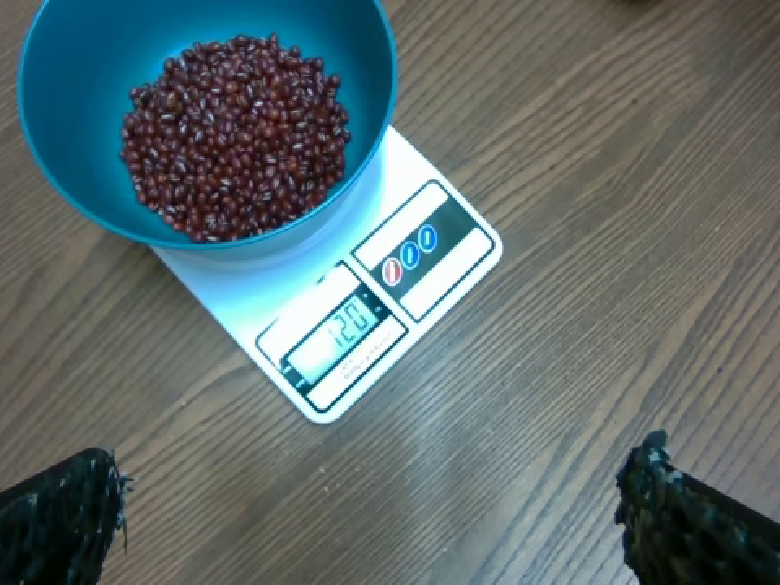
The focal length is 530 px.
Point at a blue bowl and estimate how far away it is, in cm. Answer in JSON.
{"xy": [99, 41], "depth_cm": 26.6}
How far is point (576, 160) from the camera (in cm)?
34.2
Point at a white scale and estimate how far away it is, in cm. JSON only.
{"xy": [330, 306], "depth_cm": 29.7}
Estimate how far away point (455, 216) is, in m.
0.31
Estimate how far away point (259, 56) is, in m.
0.29
